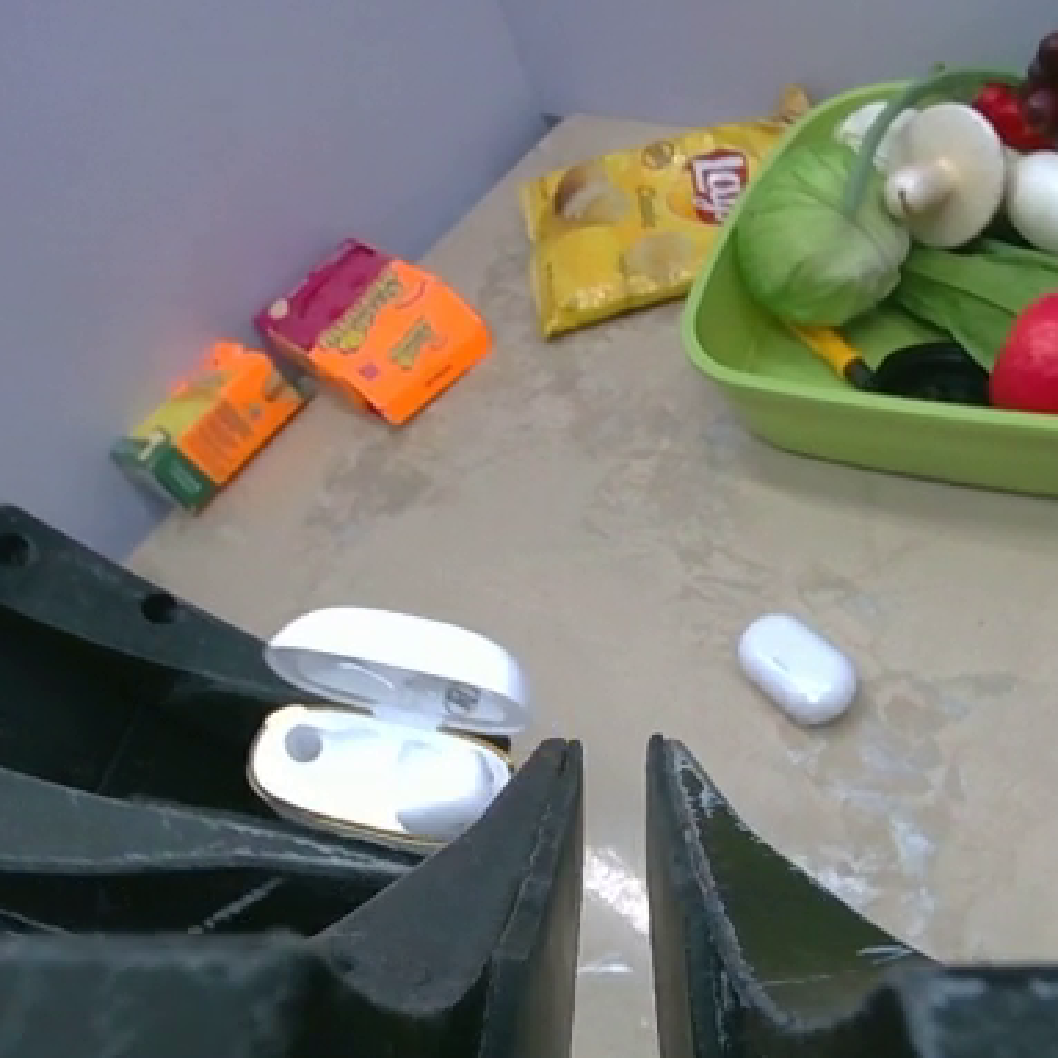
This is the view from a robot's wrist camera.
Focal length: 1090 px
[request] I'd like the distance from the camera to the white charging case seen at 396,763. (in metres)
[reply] It's 0.205 metres away.
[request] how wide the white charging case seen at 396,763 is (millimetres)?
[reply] The white charging case seen at 396,763: about 43 millimetres.
